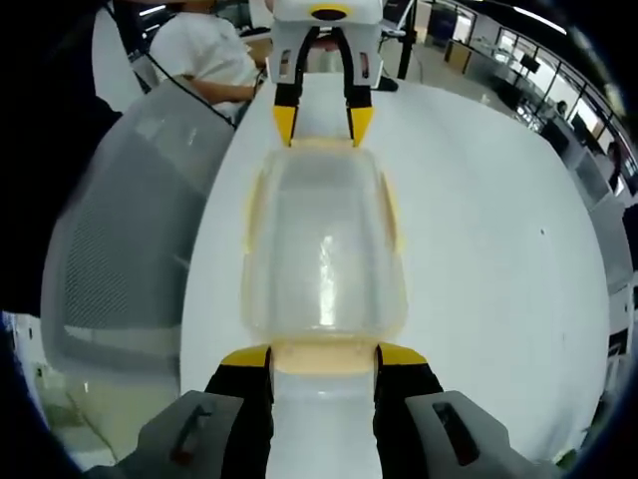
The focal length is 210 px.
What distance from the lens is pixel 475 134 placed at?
34.4cm

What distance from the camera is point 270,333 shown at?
0.545 ft

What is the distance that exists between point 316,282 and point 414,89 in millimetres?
579

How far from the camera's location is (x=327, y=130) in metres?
0.321

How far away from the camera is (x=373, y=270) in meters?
0.188

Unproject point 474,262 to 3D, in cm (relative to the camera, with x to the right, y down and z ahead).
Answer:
(19.6, 2.2, 22.2)

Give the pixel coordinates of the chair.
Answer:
(120, 231)

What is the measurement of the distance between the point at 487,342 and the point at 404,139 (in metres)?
0.339

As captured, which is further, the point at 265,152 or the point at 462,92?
the point at 462,92

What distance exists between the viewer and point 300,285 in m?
0.182

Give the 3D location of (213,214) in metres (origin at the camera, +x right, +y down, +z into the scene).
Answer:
(-0.147, -0.043, 0.257)

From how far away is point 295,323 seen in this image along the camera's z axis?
0.167m

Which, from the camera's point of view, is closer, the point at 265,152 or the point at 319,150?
the point at 319,150

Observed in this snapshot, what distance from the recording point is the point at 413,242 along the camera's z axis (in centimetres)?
23.5

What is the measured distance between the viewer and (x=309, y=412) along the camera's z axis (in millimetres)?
163

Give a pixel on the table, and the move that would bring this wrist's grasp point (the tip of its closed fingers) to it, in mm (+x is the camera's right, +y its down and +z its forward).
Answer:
(498,249), offset (246, -50, 101)

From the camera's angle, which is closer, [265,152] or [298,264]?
[298,264]

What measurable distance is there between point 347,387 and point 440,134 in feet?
1.459

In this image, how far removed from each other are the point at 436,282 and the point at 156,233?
1.165 feet
